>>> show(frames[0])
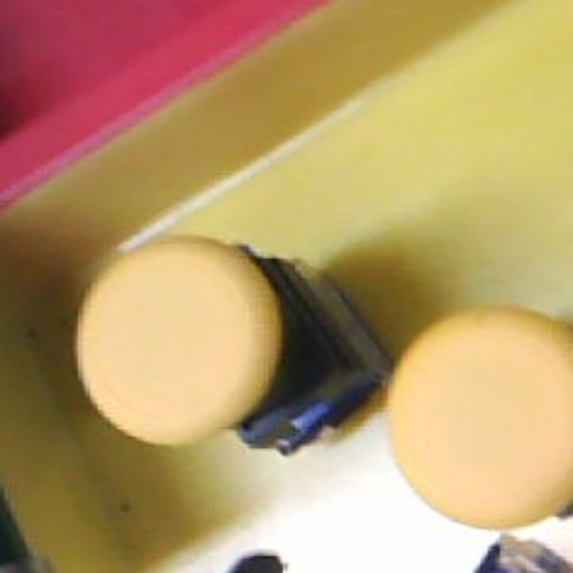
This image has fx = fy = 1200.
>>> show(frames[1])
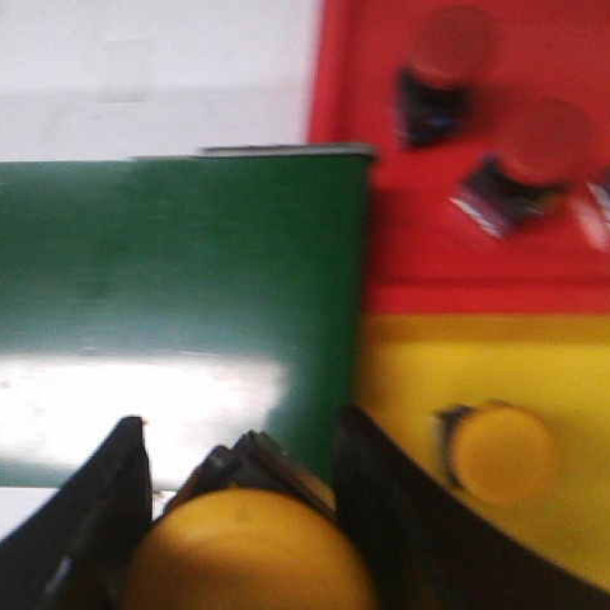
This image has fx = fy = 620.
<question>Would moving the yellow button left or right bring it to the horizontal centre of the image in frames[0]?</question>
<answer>right</answer>
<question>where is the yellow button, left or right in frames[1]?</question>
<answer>right</answer>
